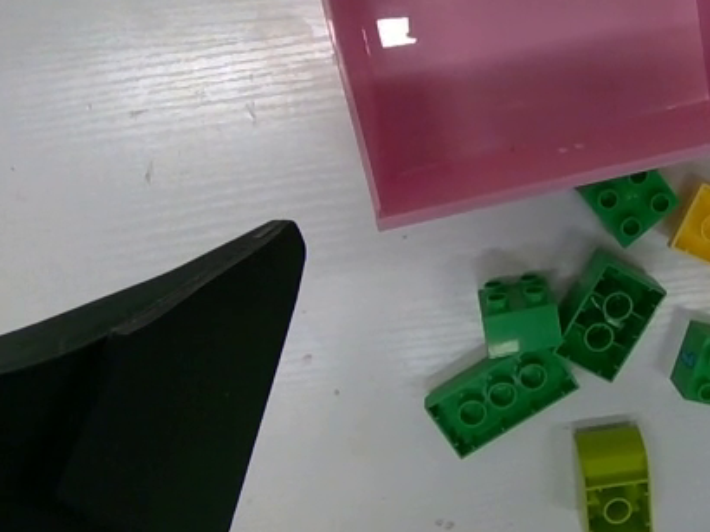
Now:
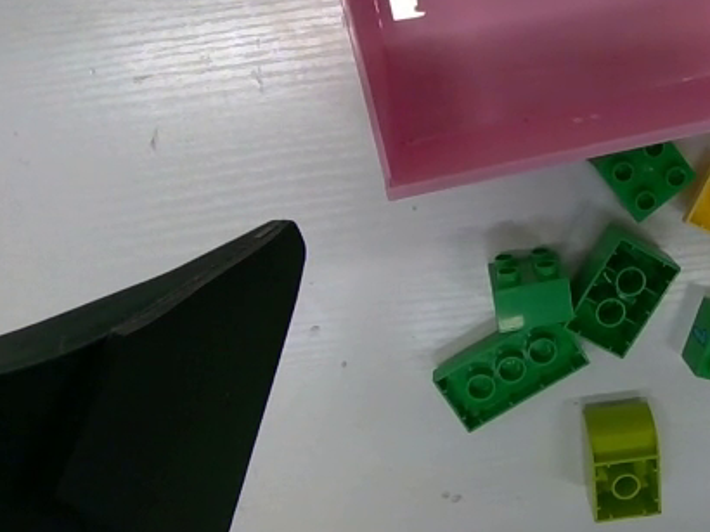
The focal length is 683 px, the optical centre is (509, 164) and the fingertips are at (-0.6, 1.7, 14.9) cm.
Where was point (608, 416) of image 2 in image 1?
[599, 440]
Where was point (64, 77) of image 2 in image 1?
[62, 112]
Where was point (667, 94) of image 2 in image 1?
[650, 123]
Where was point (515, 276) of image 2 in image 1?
[504, 302]
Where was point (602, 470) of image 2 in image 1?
[593, 495]
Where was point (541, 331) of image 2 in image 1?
[530, 357]
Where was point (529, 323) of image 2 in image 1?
[519, 348]
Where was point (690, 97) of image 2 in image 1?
[672, 126]
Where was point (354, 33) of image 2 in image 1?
[343, 64]
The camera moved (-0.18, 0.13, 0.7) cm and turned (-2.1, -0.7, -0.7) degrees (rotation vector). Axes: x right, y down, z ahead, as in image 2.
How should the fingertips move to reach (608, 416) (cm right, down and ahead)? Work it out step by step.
Same point in image 1: (599, 440)
Lens distortion: small
Without the rotation = (599, 440) rotated by (2.1, 0.7, 0.7) degrees = (603, 413)
Shift in x = 603 − 608 = -5 px, too small to triangulate
Depth ≈ 31.4 cm
Right of the camera = (x − centre x) × depth / focal length = (608 − 509) × 31.4 / 683 = 4.6 cm
Down from the camera = (y − centre y) × depth / focal length = (416 − 164) × 31.4 / 683 = 11.6 cm
From the fingertips = (right, down, depth) − fingertips = (4.6, 11.6, 31.4) − (-0.6, 1.7, 14.9) = (5.2, 9.9, 16.5) cm
Is that point where the fingertips would close? no
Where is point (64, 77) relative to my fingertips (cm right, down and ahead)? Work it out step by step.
Same point in image 1: (62, 112)
Lens distortion: small
Without the rotation = (62, 112) rotated by (2.1, 0.7, 0.7) degrees = (73, 82)
Shift in x = 73 − 64 = 9 px, too small to triangulate
Depth ≈ 26.8 cm
Right of the camera ≈ -17.7 cm
Down from the camera ≈ -3.5 cm
From the fingertips = (right, down, depth) − fingertips = (-17.7, -3.5, 26.8) − (-0.6, 1.7, 14.9) = (-17.1, -5.2, 11.9) cm
Is that point where the fingertips would close? no
